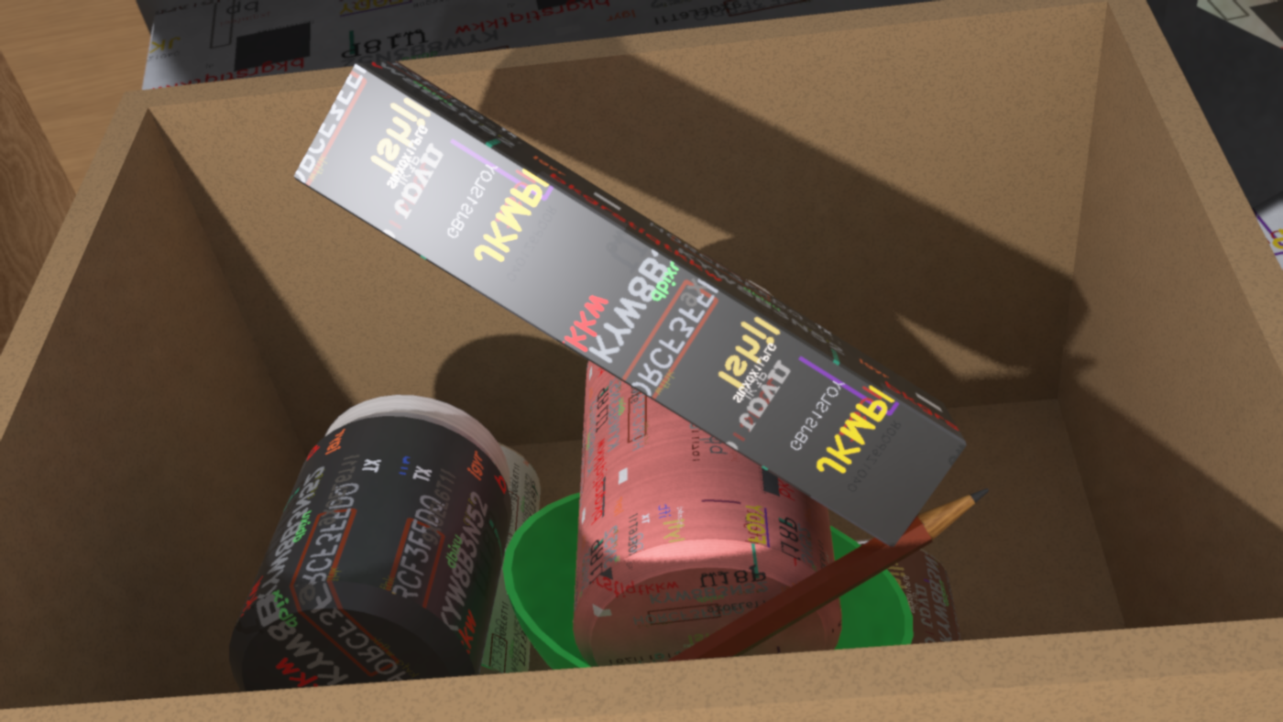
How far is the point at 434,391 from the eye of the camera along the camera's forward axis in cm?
66.0

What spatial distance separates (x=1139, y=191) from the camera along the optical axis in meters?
0.494

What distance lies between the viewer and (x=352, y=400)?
26.17 inches

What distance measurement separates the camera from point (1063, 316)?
62.6 cm

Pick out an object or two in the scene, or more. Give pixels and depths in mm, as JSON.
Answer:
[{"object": "box", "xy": [631, 298], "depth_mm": 395}, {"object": "pencil", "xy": [826, 585], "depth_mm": 409}]

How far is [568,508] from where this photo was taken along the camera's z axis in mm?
525

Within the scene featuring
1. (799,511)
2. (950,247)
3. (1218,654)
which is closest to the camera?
(1218,654)

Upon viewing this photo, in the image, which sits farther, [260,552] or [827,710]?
[260,552]

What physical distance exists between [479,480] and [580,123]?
0.499 ft

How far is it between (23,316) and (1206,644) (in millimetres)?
376

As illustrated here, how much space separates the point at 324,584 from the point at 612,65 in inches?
8.98

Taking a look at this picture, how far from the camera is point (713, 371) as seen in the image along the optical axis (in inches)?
15.68

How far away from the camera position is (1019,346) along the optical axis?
0.640 metres

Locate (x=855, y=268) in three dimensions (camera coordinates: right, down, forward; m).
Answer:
(0.094, -0.041, 0.605)

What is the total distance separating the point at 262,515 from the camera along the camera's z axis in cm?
62.8

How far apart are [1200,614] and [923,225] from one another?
201 mm

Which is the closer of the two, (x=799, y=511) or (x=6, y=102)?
(x=799, y=511)

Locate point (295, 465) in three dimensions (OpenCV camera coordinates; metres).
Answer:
(-0.171, 0.052, 0.677)
